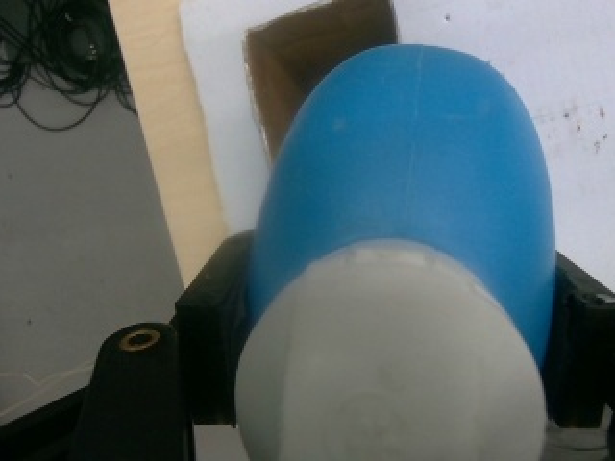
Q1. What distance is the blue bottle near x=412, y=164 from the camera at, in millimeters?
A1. ~73 mm

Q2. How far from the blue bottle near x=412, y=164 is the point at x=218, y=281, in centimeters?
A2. ~4.2 cm

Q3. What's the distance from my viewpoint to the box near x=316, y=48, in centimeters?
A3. ~34.5 cm

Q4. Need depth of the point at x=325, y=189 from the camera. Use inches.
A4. ~3.0 in

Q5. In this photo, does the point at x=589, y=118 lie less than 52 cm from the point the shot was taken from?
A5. Yes

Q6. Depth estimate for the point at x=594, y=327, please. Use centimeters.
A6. ~7.1 cm

